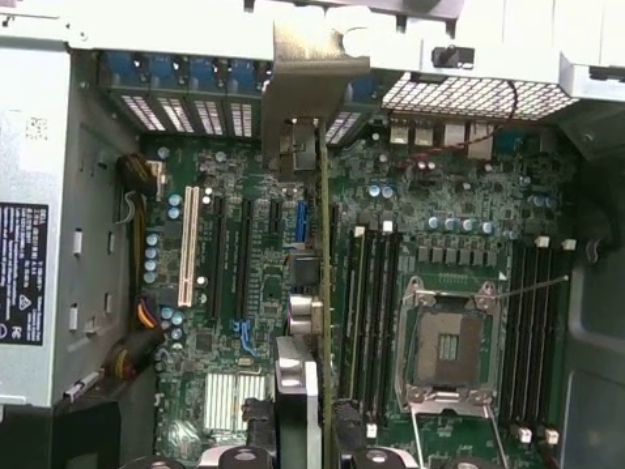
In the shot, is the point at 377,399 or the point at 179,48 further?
the point at 377,399

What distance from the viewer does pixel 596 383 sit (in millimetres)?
369

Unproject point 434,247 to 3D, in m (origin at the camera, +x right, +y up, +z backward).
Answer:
(0.090, -0.010, -0.391)

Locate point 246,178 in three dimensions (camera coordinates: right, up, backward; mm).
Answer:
(-49, 41, -379)

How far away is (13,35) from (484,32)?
344mm

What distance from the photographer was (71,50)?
22.8 cm

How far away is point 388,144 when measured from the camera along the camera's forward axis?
1.279ft

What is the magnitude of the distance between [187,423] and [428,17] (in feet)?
1.188

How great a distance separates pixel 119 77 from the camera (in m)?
0.264

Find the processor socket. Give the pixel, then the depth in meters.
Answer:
(447,341), 0.392 meters

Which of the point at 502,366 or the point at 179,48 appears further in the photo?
the point at 502,366

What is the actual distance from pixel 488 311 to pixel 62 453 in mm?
304

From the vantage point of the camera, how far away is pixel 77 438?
0.236 meters

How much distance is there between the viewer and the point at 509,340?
39.8 centimetres

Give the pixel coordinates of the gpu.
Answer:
[298, 400]

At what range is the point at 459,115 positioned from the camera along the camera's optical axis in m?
0.362

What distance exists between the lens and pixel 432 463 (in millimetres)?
388

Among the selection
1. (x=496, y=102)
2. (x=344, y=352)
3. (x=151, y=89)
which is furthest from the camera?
(x=344, y=352)

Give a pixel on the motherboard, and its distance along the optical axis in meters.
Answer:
(247, 271), 0.373 meters

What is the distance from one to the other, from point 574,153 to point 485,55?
0.669ft
